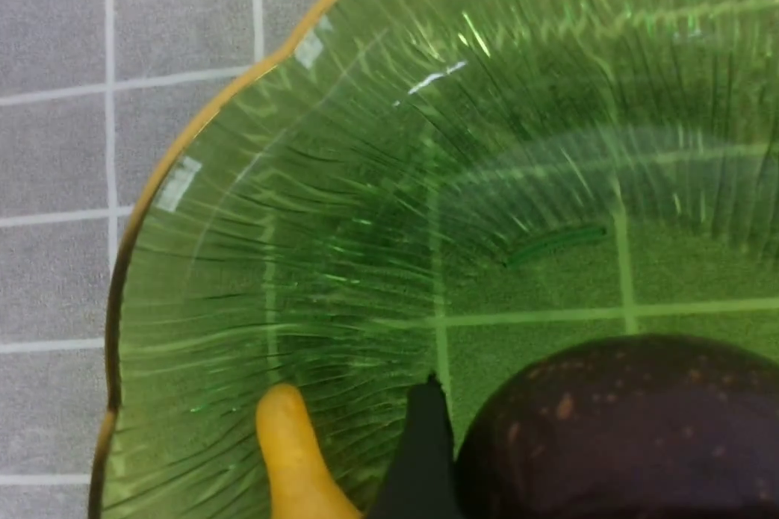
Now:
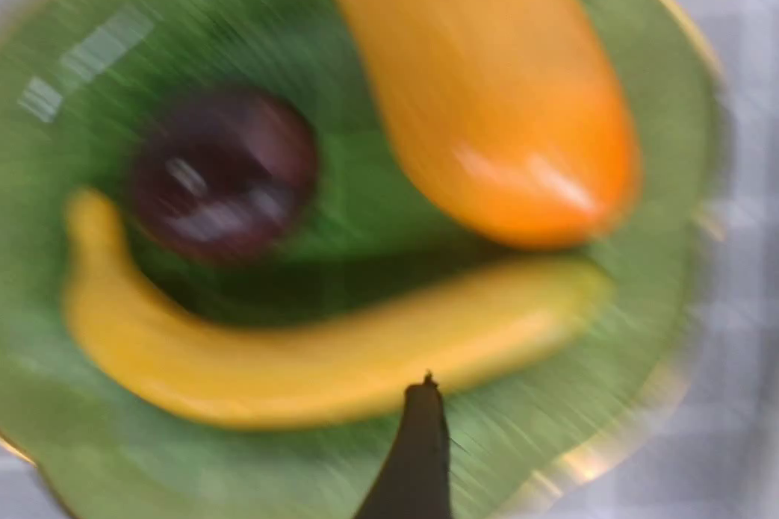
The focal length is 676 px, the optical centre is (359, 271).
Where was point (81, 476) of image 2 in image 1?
out of view
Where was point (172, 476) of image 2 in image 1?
out of view
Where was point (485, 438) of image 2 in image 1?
out of view
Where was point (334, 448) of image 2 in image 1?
out of view
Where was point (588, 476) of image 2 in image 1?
out of view
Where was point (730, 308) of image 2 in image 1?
out of view
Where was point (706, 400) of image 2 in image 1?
out of view
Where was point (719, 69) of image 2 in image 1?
out of view
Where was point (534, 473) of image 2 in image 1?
out of view
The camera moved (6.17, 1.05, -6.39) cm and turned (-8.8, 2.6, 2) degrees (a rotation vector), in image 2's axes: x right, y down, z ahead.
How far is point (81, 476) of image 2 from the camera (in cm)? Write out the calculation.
Match in image 1: out of view, so can't triangulate
Estimated depth ≈ 24.5 cm
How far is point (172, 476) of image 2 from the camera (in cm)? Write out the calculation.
Match in image 1: out of view, so can't triangulate
Estimated depth ≈ 25.0 cm
